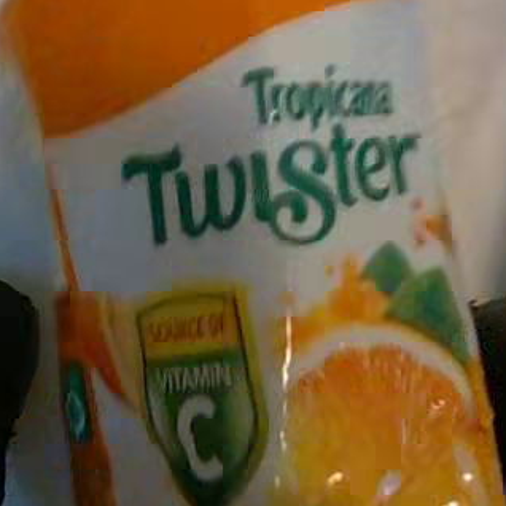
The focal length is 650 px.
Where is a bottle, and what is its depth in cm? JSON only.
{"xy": [245, 282], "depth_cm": 6.6}
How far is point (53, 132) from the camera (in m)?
0.075
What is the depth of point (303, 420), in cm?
6.4
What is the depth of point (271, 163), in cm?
6.6
